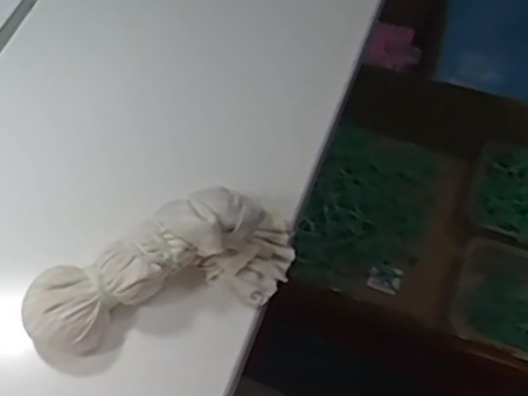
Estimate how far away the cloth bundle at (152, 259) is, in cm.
40.0
